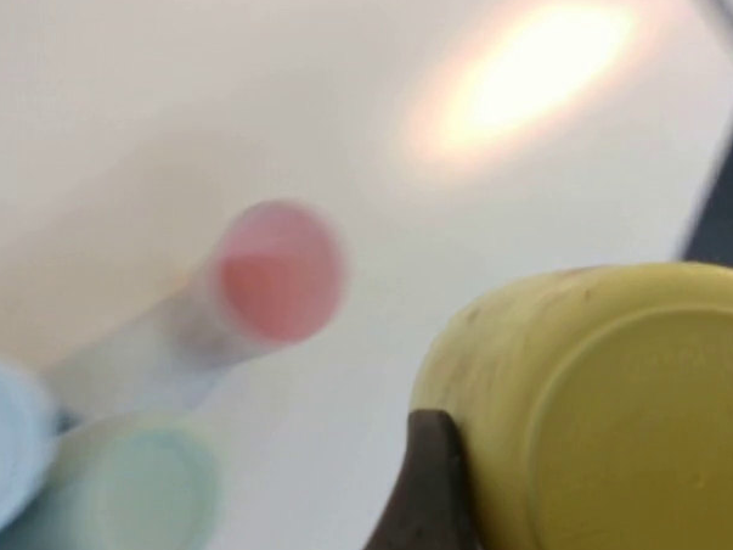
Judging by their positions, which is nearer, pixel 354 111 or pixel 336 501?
pixel 336 501

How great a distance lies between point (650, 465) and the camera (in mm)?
89

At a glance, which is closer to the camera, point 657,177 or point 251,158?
point 251,158

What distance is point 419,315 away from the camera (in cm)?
54.9

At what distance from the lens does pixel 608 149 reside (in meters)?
0.74

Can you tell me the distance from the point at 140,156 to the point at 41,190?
0.213ft

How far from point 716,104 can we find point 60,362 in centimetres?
80.0

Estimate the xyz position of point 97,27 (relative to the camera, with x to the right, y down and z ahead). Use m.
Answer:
(-0.173, -0.160, 0.475)

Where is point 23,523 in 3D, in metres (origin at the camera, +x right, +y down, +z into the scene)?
(-0.121, 0.088, 0.259)

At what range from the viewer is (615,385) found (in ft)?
0.30

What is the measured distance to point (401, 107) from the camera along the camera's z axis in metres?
0.60

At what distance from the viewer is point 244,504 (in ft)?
1.41

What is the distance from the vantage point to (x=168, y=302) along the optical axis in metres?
0.44

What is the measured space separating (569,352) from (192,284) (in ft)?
1.24

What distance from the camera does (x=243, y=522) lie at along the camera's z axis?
1.393 ft

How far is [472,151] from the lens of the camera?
0.63 meters

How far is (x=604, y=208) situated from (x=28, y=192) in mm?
513

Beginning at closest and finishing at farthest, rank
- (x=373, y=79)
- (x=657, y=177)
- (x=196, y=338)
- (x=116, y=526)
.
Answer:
(x=116, y=526), (x=196, y=338), (x=373, y=79), (x=657, y=177)

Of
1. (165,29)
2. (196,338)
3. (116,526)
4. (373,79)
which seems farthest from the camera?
(373,79)

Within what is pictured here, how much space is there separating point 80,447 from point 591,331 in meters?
0.22

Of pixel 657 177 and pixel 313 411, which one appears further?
pixel 657 177

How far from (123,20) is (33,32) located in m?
0.06

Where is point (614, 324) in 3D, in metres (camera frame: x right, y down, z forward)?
(0.031, 0.006, 0.092)
